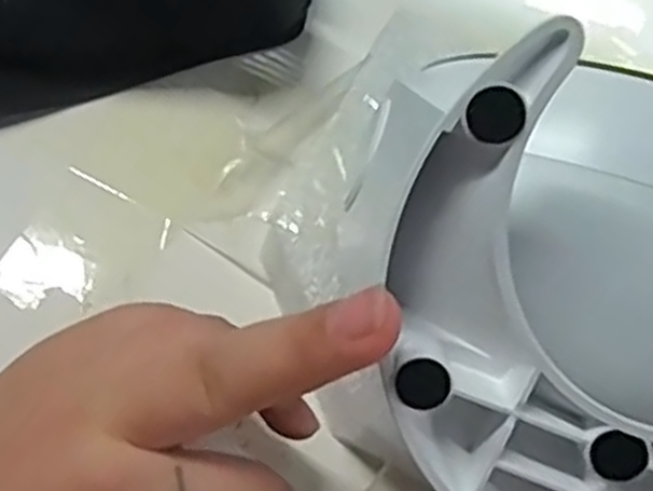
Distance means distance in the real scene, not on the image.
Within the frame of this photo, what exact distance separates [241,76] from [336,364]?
167mm

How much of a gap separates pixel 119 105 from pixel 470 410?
6.74 inches

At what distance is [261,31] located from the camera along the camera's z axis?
31.2cm

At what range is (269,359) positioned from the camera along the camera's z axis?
17.8cm

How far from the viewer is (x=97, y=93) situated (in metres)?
0.297

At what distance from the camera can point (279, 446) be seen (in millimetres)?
272

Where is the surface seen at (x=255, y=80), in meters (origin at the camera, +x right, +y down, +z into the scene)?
(-0.027, -0.063, 0.314)

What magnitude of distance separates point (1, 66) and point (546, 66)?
206 millimetres

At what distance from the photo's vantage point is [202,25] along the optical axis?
0.975 feet

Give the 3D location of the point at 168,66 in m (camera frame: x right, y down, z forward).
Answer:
(-0.059, -0.067, 0.302)

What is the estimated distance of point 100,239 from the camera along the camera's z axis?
0.927 ft

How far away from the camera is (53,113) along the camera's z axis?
292 millimetres

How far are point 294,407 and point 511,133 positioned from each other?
0.108 m

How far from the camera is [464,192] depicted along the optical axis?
0.579 feet

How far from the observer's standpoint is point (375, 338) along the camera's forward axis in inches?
6.67

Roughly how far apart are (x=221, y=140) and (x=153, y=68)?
3.7 cm

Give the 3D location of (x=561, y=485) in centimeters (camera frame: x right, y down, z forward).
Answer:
(4.6, 4.8, 19.0)
